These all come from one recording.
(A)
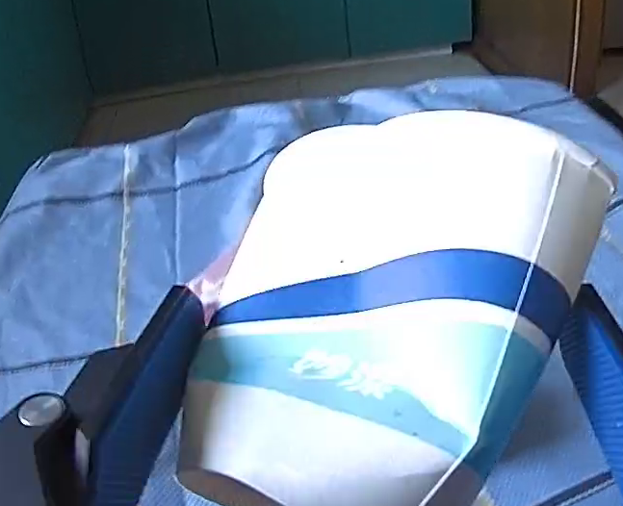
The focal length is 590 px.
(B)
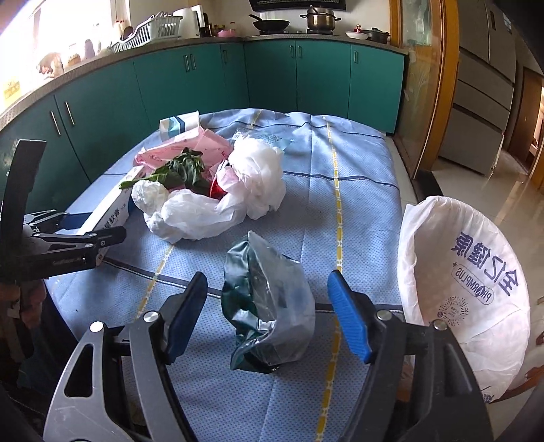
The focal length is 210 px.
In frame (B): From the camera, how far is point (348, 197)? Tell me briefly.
22.5 cm from the camera.
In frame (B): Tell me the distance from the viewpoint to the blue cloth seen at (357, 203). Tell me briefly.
21.7 cm from the camera.
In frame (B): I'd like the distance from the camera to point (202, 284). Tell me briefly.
Roughly 10.6 cm.
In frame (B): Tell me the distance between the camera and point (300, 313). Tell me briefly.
10.2 cm or so.
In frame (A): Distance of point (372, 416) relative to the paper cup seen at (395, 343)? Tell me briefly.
Somewhere around 1.3 cm.
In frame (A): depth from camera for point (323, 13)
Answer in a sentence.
It's 171.2 cm away.
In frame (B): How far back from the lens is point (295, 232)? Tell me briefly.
Maybe 19.5 cm.
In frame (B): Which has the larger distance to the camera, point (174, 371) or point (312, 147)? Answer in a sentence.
Point (312, 147) is further.
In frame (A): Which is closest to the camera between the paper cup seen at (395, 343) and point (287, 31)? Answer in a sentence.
The closer one is the paper cup seen at (395, 343).
